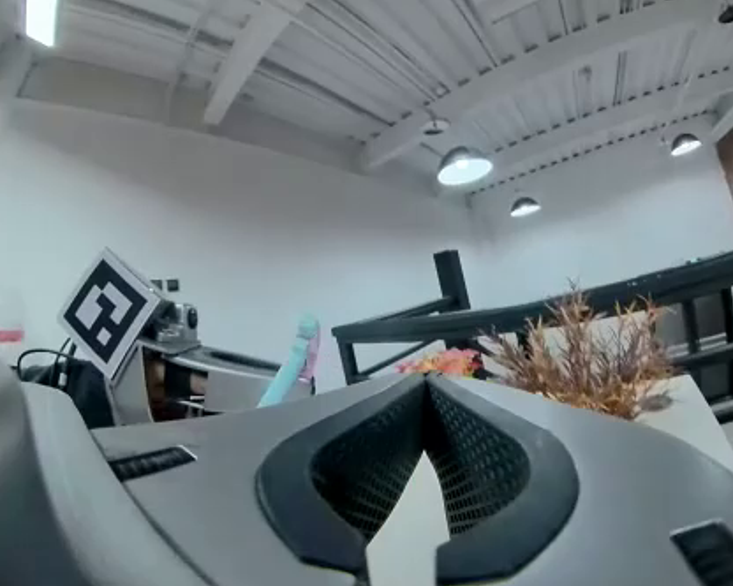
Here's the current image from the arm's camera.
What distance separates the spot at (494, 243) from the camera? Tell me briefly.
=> Somewhere near 6.7 m.
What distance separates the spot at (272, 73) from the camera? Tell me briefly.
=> Somewhere near 2.3 m.
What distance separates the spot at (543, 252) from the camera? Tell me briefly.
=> Somewhere near 5.8 m.
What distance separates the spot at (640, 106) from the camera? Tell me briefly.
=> Somewhere near 2.4 m.
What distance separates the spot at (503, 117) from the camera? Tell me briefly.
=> Somewhere near 3.3 m.
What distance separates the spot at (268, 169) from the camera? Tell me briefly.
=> Somewhere near 3.1 m.
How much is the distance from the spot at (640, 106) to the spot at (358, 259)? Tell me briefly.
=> Around 5.8 m.
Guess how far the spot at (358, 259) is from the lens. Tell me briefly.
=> Estimated at 4.0 m.
